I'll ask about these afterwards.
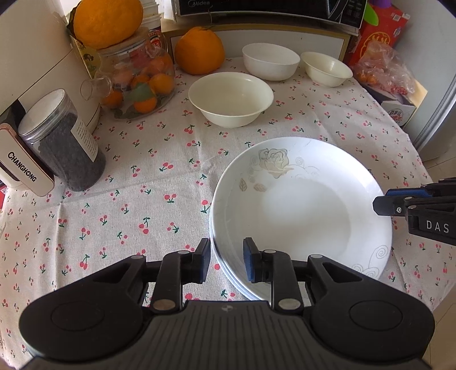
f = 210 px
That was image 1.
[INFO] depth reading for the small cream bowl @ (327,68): 14.7 inches
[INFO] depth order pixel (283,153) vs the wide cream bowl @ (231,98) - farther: the wide cream bowl @ (231,98)
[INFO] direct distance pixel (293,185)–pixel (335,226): 2.4 inches
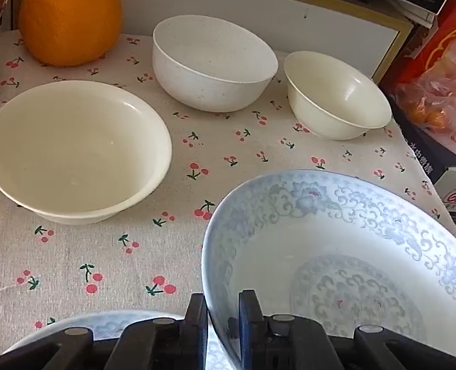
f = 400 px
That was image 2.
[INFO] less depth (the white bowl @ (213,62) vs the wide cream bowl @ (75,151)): the wide cream bowl
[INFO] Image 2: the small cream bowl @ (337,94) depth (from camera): 15.9 inches
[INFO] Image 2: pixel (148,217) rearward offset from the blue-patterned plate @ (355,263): 1.9 inches
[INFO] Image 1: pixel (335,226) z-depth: 7.5 inches
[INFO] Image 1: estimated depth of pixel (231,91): 12.0 inches
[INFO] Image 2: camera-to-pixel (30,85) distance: 11.8 inches
